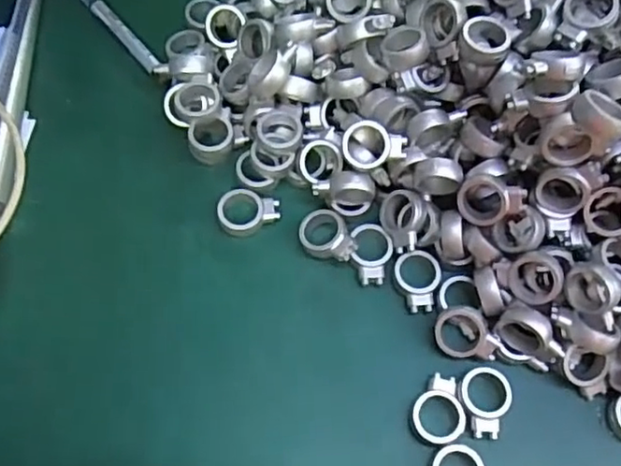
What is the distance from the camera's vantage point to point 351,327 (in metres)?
0.323

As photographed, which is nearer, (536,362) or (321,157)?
(536,362)

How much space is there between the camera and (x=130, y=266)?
339mm

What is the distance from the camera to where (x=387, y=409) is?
1.000 ft

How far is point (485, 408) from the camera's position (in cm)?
29.9

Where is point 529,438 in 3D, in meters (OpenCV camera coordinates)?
(0.108, 0.101, 0.293)

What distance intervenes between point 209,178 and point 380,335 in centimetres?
13.5

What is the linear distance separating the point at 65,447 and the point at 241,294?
113mm

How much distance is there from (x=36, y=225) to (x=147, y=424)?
0.416 ft

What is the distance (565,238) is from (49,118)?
305 millimetres

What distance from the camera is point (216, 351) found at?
32.3 centimetres

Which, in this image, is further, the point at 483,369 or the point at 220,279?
the point at 220,279

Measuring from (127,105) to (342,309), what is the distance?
0.596 ft

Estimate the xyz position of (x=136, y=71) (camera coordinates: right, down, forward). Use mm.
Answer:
(-108, -100, 381)

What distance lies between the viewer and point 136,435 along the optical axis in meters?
0.307

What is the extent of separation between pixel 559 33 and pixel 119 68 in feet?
0.848

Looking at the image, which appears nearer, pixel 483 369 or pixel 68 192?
pixel 483 369

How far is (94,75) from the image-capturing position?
0.381m

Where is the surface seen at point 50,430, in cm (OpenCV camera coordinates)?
(-12.8, 9.8, 30.5)

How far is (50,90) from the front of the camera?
378 millimetres

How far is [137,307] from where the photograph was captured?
331 mm
